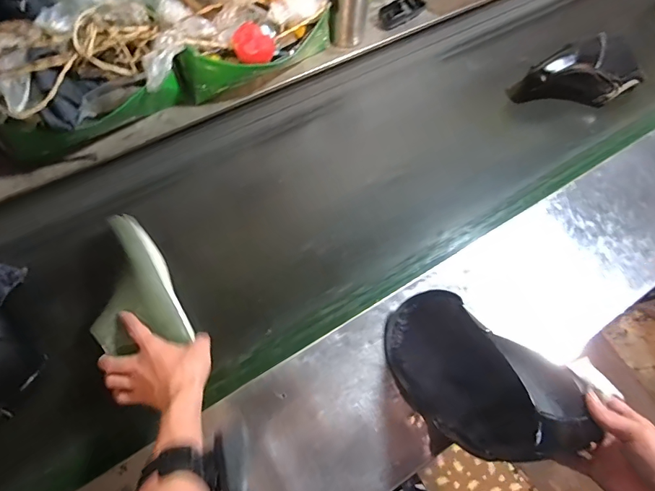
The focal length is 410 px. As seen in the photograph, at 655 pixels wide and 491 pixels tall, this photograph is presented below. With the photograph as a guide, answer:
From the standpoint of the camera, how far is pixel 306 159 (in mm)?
835

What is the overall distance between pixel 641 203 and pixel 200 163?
86.8cm

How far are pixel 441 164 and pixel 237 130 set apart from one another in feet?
1.46

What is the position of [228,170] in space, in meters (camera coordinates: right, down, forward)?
(-0.197, -0.151, 0.824)

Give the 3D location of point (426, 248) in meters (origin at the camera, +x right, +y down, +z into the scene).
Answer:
(0.182, 0.005, 0.753)

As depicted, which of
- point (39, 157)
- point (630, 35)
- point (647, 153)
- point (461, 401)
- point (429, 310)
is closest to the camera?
point (461, 401)

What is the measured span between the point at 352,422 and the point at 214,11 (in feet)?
2.45

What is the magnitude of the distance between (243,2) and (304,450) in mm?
762

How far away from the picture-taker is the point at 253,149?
0.84m

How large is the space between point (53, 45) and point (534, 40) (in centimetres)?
107.3

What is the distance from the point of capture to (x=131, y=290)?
58.4 cm

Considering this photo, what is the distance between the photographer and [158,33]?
2.331 ft

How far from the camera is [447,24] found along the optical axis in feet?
3.35

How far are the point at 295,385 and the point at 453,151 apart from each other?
626 millimetres

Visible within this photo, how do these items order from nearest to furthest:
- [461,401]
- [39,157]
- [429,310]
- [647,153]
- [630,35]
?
[461,401] < [429,310] < [39,157] < [647,153] < [630,35]

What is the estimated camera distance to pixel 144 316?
56.0 centimetres

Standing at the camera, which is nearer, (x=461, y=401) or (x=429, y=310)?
(x=461, y=401)

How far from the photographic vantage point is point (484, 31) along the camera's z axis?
1047 mm

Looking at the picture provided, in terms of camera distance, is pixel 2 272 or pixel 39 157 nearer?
pixel 2 272

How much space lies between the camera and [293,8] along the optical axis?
0.81 meters

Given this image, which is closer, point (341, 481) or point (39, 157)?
point (341, 481)

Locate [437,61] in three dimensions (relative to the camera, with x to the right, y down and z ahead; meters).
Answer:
(0.266, -0.445, 0.995)

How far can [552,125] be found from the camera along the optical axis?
962 mm
